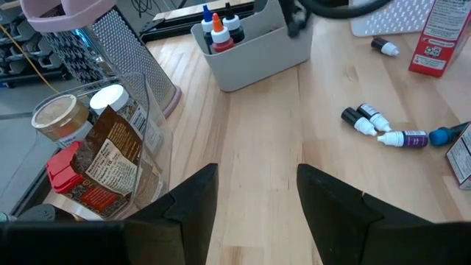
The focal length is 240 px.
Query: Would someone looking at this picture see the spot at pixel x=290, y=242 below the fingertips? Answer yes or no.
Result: Yes.
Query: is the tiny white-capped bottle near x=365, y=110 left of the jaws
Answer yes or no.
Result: no
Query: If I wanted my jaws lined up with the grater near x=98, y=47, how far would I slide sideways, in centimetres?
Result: 19.5 centimetres left, more or less.
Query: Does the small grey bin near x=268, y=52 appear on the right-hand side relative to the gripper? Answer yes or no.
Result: yes
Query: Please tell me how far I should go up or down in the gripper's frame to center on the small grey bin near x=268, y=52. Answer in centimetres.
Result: Shift 4.9 centimetres up.
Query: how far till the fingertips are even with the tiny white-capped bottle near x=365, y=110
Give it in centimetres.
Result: The tiny white-capped bottle near x=365, y=110: 19.6 centimetres.
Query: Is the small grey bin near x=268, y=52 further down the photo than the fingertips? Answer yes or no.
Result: No.
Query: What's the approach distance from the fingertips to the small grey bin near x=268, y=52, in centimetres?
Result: 30.6 centimetres along the approach axis.
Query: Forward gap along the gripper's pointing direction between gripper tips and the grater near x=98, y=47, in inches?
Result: I'd say 9.3 inches.
